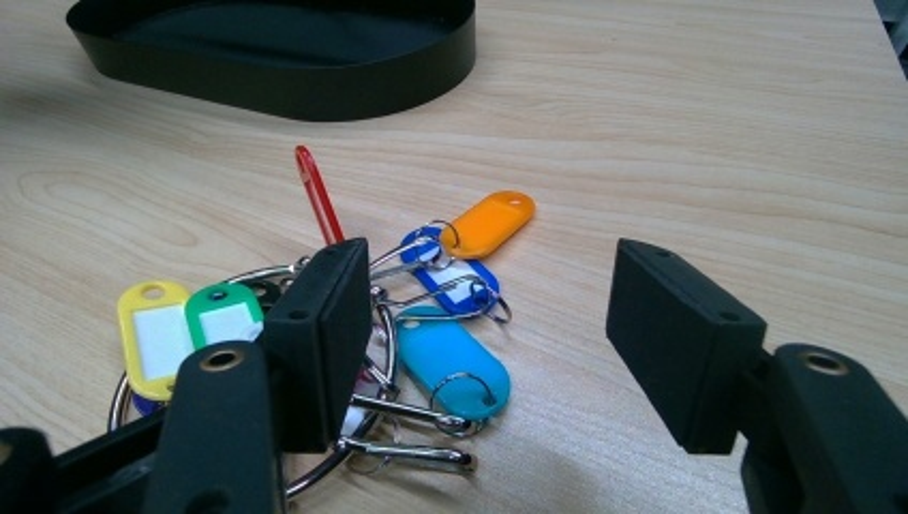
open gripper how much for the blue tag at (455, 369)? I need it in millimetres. Approximately 22 millimetres.
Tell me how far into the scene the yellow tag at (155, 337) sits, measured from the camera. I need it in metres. Approximately 0.143 metres.
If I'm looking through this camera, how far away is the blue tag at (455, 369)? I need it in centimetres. Approximately 13.6 centimetres.
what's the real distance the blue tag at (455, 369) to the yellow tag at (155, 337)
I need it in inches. Approximately 3.7 inches.
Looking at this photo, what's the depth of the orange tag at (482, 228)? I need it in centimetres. Approximately 18.0 centimetres.
